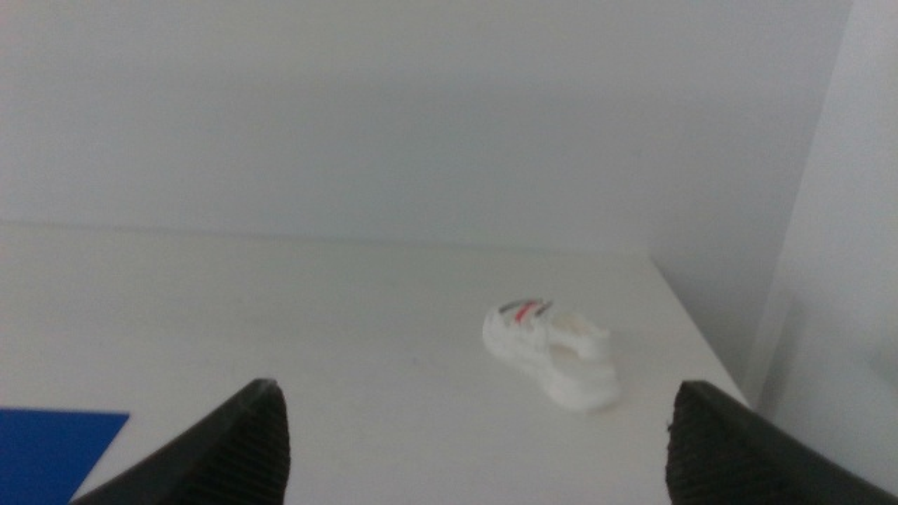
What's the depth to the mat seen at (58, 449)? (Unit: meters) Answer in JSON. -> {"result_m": 0.360}
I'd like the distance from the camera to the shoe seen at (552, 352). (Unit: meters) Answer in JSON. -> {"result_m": 0.435}
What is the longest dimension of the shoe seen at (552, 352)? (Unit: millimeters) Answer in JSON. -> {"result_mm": 107}
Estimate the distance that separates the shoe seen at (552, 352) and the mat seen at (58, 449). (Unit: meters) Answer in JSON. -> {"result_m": 0.306}
